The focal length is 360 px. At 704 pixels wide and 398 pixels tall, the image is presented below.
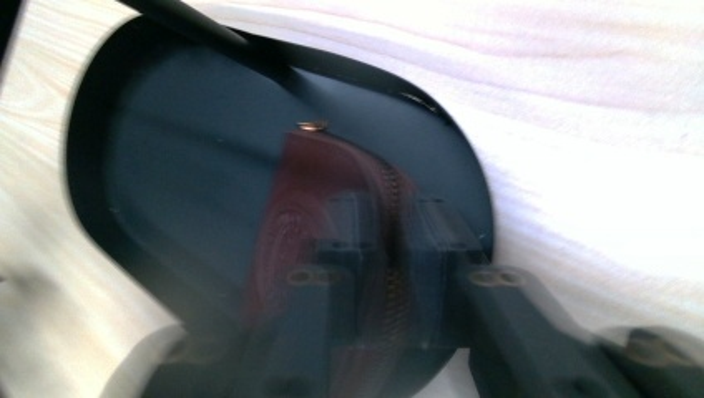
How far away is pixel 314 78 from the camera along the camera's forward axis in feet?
0.641

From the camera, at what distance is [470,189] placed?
15.5cm

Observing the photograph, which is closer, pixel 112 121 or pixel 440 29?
pixel 440 29

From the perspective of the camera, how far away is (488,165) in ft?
0.512

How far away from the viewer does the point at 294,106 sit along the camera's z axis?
0.199 metres

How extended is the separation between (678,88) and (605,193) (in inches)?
1.73

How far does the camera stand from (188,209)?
0.232 m

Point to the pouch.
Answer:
(321, 206)

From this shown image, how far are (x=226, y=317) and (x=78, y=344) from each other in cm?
15.5

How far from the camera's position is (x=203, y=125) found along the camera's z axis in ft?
0.757

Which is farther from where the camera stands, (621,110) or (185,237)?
(185,237)

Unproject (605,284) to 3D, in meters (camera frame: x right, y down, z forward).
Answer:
(0.095, 0.032, 0.135)

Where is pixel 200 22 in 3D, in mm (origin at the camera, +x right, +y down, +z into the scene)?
(-63, -73, 149)

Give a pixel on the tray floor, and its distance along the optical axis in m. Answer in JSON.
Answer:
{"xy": [181, 166], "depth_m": 0.237}

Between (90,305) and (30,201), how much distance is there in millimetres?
128

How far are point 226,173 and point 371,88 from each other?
0.335ft

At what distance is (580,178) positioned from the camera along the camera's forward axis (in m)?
0.141

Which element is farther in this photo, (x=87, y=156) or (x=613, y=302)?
(x=87, y=156)

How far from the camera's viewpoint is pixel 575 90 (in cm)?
14.4
